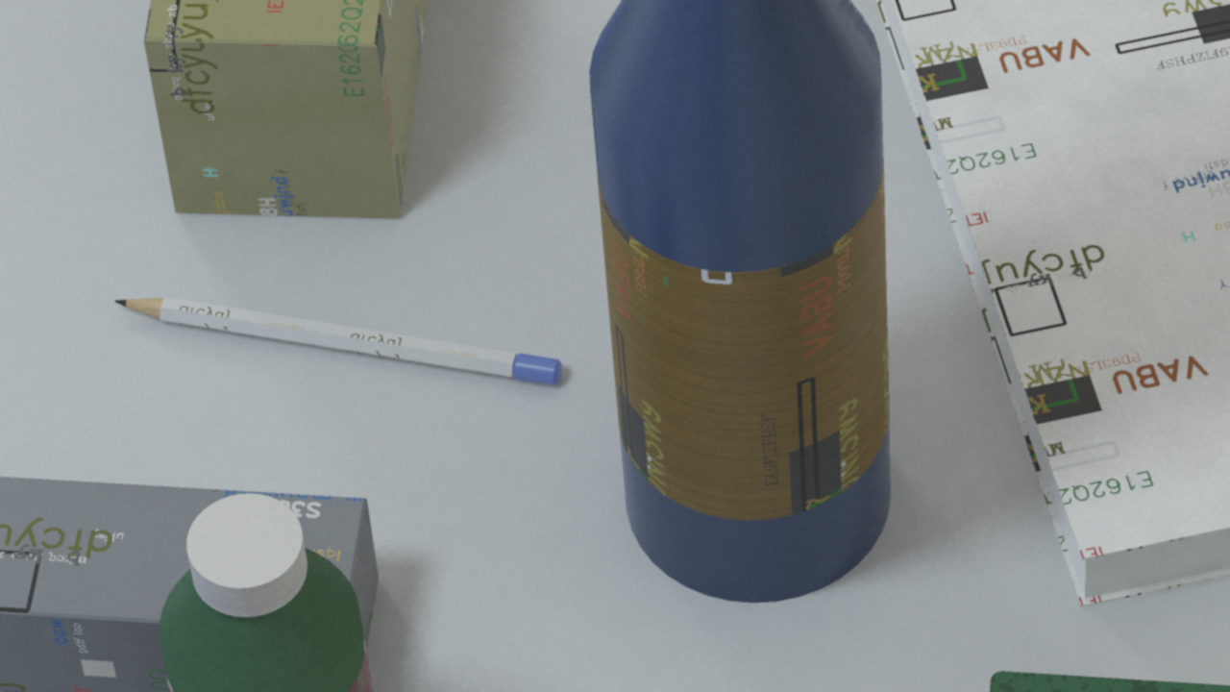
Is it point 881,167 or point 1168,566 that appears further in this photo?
point 1168,566

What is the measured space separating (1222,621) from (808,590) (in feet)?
0.382

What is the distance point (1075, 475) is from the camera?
1.543 metres

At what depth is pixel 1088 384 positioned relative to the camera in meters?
1.562

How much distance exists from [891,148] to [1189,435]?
0.153 metres

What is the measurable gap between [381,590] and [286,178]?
142 mm

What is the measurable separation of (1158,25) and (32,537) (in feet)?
1.229

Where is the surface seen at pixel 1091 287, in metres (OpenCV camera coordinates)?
(0.137, -0.017, 1.584)

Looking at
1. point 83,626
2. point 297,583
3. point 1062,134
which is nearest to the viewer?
point 297,583

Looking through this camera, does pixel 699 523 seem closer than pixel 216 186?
Yes

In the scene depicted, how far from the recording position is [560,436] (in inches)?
62.61

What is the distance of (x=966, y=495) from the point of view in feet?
5.151

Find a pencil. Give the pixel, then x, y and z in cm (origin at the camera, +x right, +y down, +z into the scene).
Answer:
[351,338], at (-7.7, -0.2, 160.7)

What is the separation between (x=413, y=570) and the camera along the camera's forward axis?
156.4 centimetres

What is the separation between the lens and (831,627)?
154.5cm

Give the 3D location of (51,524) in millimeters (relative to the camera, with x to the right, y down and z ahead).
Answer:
(-157, 50, 1531)

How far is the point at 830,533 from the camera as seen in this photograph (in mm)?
1535

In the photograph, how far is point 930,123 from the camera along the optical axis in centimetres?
164.0
